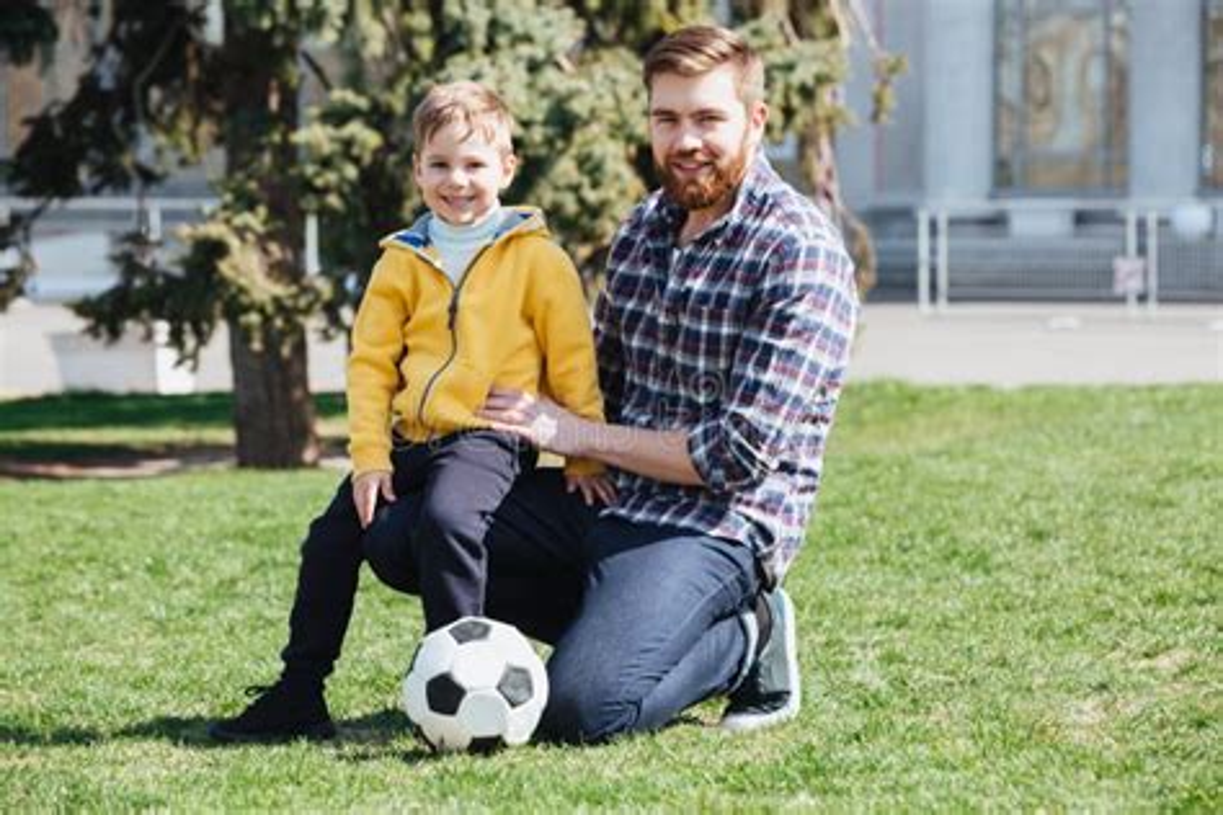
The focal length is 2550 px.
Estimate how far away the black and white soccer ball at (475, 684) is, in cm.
554.3
